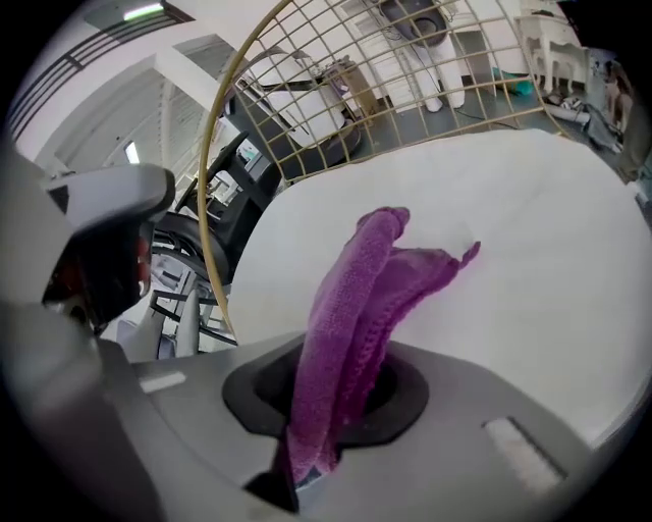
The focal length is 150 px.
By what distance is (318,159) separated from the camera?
109.9 centimetres

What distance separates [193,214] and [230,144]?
1.951 feet

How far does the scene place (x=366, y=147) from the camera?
1036 mm

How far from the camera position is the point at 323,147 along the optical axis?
1.010 meters

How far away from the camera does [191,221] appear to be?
360mm

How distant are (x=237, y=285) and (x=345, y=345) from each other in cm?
16.8

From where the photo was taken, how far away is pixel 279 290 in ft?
0.504

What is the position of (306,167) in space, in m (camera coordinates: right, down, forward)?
(-0.190, -0.745, 1.167)

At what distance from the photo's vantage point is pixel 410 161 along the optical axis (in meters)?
0.149

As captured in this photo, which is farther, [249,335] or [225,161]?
[225,161]

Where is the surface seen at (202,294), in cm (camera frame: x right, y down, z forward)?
(-129.2, 37.4, 129.0)

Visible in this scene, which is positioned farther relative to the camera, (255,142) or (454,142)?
(255,142)

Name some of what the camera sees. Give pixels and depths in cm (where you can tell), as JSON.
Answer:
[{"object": "seat", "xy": [529, 224]}, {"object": "cloth", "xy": [357, 297], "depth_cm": 6.6}]

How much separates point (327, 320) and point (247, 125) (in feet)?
4.750

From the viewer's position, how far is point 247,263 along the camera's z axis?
0.189m

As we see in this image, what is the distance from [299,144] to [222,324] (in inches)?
68.98

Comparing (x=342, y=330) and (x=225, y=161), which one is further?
(x=225, y=161)

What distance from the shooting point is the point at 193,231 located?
1.209 feet
